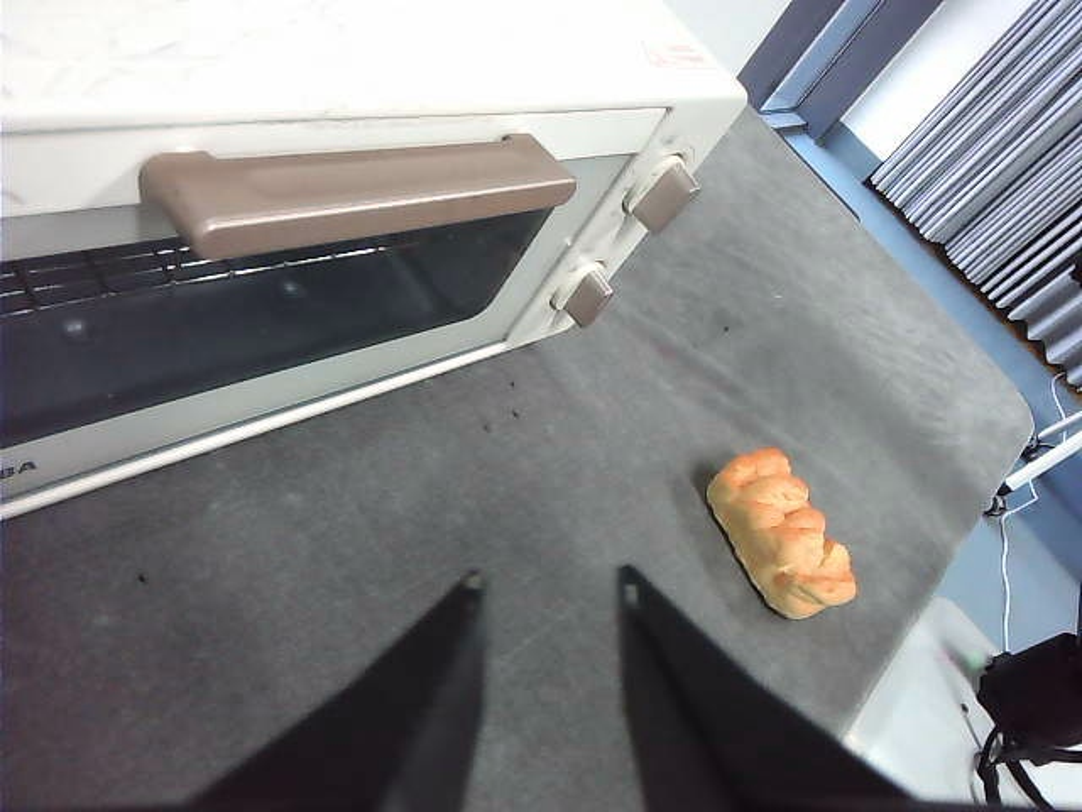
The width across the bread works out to 2 inches.
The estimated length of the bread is 4 inches.
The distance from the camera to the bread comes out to 18 inches.
